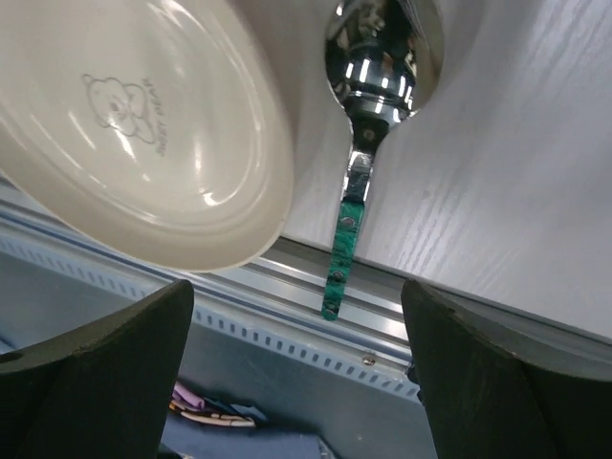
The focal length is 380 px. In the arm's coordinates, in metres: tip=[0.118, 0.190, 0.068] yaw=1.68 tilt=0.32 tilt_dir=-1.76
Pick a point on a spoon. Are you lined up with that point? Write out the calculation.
Spoon: pixel (375, 45)
Where the gripper would land: (336, 187)
Offset right in the image ≈ 0.012 m
Offset up in the image ≈ 0.076 m
Image right, in the arm's axes = (cos(yaw), sin(yaw)) = (cos(1.68), sin(1.68)) = (-0.109, 0.994)
Image up, in the arm's axes = (-sin(yaw), cos(yaw)) = (-0.994, -0.109)
Move = offset right × image right + offset up × image up = 0.012 × (-0.109, 0.994) + 0.076 × (-0.994, -0.109) = (-0.077, 0.004) m
Goal = tip + move = (0.118, 0.190) + (-0.077, 0.004) = (0.041, 0.194) m
Distance to move = √((-0.077)² + 0.004²) = 0.077 m
Lined up (within 0.02 m)? 0.077 ≥ 0.02, so no
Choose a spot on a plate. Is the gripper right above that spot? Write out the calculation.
Plate: pixel (145, 129)
Where the gripper would land: (336, 187)
Offset right in the image ≈ -0.110 m
Offset up in the image ≈ 0.013 m
Image right, in the arm's axes = (cos(yaw), sin(yaw)) = (cos(1.68), sin(1.68)) = (-0.109, 0.994)
Image up, in the arm's axes = (-sin(yaw), cos(yaw)) = (-0.994, -0.109)
Move = offset right × image right + offset up × image up = -0.110 × (-0.109, 0.994) + 0.013 × (-0.994, -0.109) = (-0.001, -0.111) m
Goal = tip + move = (0.118, 0.190) + (-0.001, -0.111) = (0.117, 0.079) m
Distance to move = √((-0.001)² + (-0.111)²) = 0.111 m
Lined up (within 0.02 m)? 0.111 ≥ 0.02, so no
